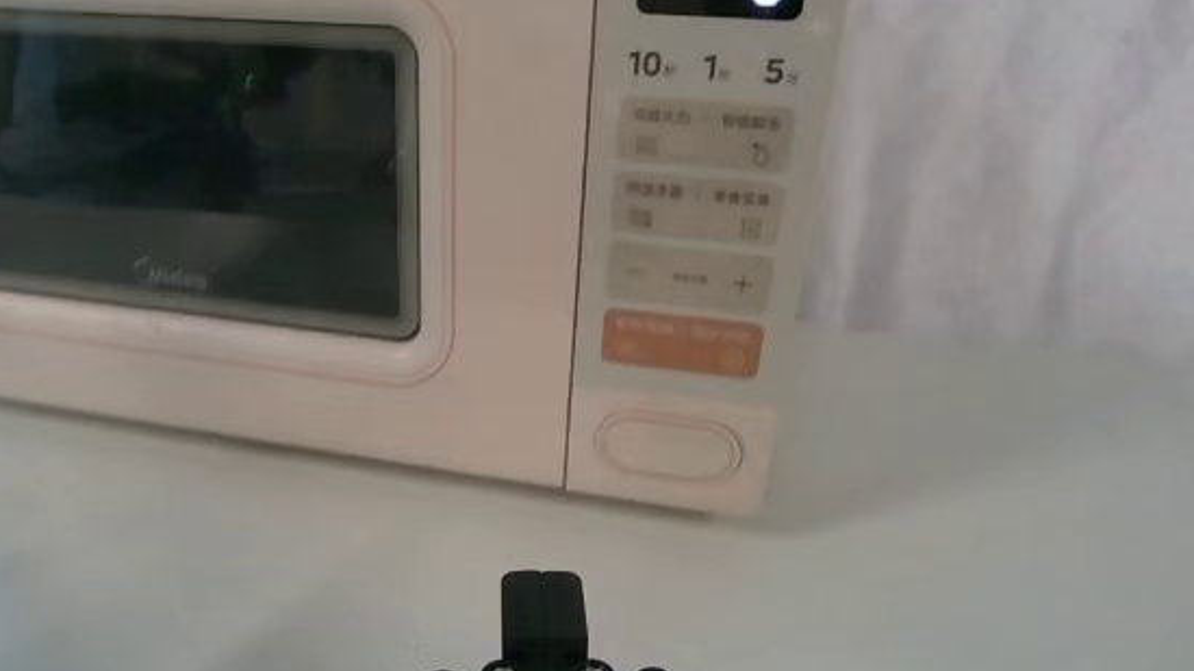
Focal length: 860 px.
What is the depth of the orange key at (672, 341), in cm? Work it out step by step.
True span: about 5.6 cm
Edge pixels: (604, 333), (757, 352)
Span in the image = sqrt((757 - 604)^2 + (352 - 333)^2) = 154 px
Depth = focal length * true span / span in the image = 860 * 5.6 / 154 = 31.3 cm
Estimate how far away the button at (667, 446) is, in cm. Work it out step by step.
True span: about 5.6 cm
Edge pixels: (598, 436), (742, 458)
Span in the image = sqrt((742 - 598)^2 + (458 - 436)^2) = 146 px
Depth = focal length * true span / span in the image = 860 * 5.6 / 146 = 33.0 cm
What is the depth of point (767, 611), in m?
0.317
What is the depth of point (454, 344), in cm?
34.4
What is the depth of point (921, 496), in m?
0.385
